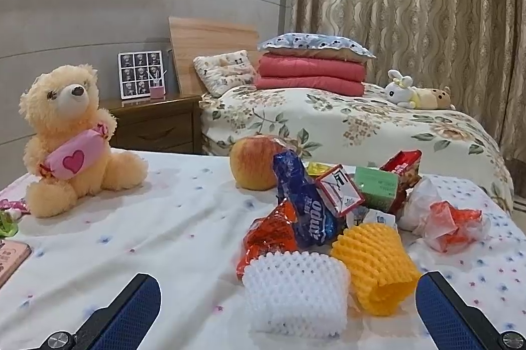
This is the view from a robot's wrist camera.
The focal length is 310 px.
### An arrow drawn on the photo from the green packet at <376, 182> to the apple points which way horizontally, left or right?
left

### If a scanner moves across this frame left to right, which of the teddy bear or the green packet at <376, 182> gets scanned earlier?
the teddy bear

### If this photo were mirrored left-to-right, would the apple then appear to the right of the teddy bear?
no

